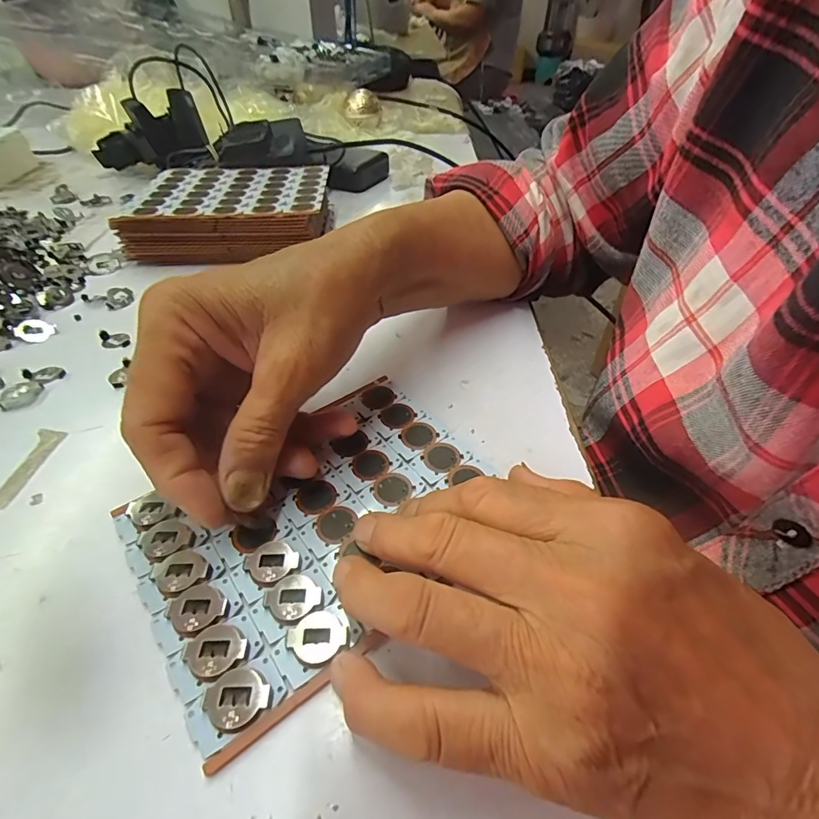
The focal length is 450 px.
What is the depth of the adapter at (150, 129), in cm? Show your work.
Endpoints: (92, 153), (204, 127)
Real size ≈ 13.1 cm
Apparent size = √((204 − 92)² + (153 − 127)²) = 115 px
Distance = focal length × real size / apparent size = 450 × 13.1 / 115 = 51.3 cm
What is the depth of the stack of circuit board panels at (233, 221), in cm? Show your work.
Endpoints: (110, 218), (329, 216)
Real size ≈ 19.1 cm
Apparent size = √((329 − 110)² + (218 − 216)²) = 219 px
Distance = focal length × real size / apparent size = 450 × 19.1 / 219 = 39.2 cm
